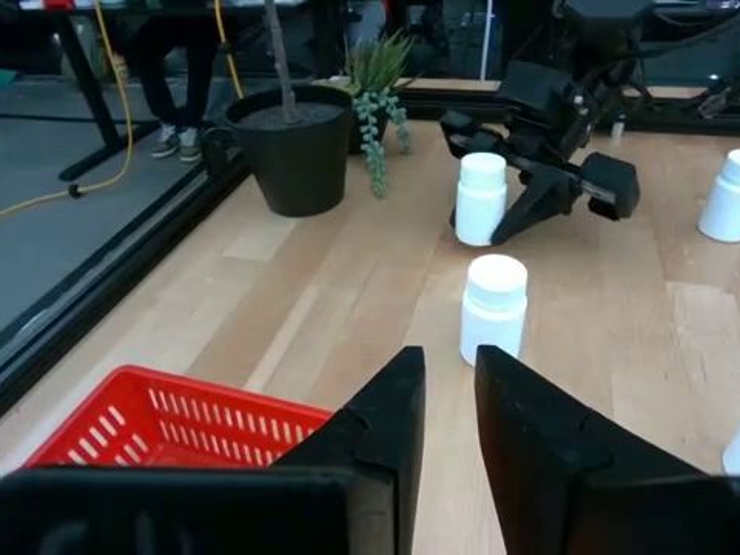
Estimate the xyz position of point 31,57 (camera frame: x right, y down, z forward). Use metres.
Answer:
(-2.418, -1.571, 3.654)

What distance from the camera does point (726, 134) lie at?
568 millimetres

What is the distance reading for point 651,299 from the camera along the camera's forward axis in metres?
0.364

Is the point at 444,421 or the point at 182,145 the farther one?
the point at 182,145

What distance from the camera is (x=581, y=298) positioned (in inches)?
14.63

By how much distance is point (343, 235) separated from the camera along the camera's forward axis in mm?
464

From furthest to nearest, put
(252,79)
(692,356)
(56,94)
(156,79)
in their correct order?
(56,94), (252,79), (156,79), (692,356)

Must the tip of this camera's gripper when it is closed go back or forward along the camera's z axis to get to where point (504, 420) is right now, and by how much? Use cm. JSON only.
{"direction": "back", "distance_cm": 3.0}

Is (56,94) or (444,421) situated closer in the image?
(444,421)

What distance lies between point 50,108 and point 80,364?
375.7cm

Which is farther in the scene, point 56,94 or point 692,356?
point 56,94

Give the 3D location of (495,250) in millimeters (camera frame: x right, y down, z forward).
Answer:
(109, -23, 429)

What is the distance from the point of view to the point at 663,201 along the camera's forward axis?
0.470 m

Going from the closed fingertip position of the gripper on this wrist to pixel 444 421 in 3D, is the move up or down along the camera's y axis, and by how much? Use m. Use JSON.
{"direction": "down", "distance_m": 0.066}

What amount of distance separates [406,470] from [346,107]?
466 millimetres

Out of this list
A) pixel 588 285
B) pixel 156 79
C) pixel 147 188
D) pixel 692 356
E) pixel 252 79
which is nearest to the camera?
pixel 692 356

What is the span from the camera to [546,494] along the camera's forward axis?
0.210ft

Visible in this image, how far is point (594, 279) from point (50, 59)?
4365 millimetres

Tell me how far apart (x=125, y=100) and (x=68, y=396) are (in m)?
3.044

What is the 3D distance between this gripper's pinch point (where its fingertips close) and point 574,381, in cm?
23.6

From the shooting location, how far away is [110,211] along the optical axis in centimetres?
222.8

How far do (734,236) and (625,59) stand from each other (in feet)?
0.573

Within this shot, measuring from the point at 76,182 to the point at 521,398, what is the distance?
2.861m

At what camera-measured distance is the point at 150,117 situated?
295.3 cm

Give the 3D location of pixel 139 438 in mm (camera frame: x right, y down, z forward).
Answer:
(-129, 91, 284)

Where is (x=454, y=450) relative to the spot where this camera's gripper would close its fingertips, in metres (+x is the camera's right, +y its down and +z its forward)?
(0.033, 0.078, 0.171)

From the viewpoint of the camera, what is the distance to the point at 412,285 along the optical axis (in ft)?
1.309
